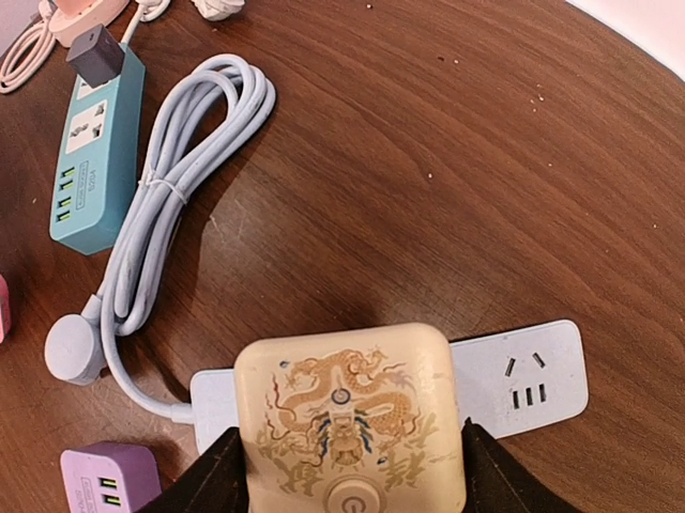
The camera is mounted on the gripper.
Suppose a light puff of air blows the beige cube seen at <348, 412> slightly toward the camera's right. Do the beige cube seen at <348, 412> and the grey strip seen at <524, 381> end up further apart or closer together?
Closer together.
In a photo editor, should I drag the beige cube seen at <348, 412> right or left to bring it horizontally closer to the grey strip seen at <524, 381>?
Right.
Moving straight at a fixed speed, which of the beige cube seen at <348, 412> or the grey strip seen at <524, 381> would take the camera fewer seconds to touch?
The beige cube.
